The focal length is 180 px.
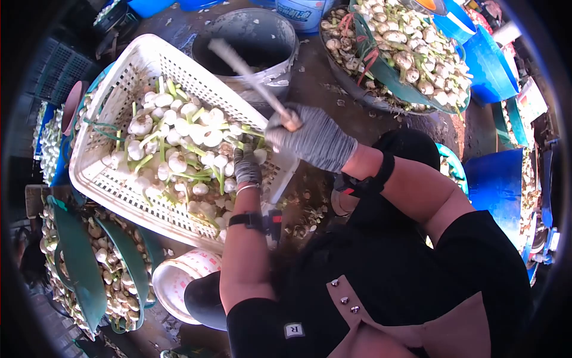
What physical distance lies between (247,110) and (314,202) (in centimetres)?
43.2

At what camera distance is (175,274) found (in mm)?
456

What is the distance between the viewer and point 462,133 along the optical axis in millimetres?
662

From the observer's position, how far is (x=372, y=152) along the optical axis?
243 mm

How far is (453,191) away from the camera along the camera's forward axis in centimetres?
22.7

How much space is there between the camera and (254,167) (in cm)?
50.7

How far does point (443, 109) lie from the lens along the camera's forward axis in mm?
352

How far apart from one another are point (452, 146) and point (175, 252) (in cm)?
154.4

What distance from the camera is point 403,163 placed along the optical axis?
9.53 inches

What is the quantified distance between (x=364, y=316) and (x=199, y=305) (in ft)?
1.06

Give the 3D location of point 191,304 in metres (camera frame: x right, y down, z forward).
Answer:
(-0.207, 0.257, 0.301)

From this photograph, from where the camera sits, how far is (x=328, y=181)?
2.291 ft

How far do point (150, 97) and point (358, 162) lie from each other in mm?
562

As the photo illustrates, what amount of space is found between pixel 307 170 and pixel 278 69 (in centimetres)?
39.6

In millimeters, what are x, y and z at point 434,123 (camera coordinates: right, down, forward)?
(785, -332, 694)

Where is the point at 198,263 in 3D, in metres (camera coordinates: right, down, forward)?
(-0.305, 0.268, 0.549)

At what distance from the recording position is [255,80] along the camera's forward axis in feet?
1.21
